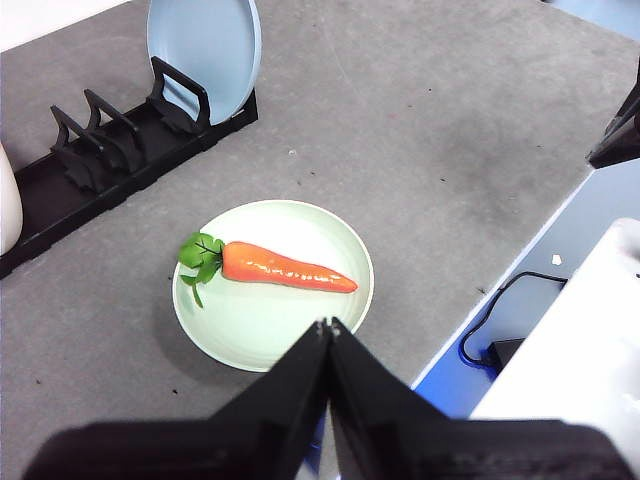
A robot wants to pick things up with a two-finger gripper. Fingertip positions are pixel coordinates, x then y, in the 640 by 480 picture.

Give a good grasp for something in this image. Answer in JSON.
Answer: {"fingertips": [[71, 154], [94, 133]]}

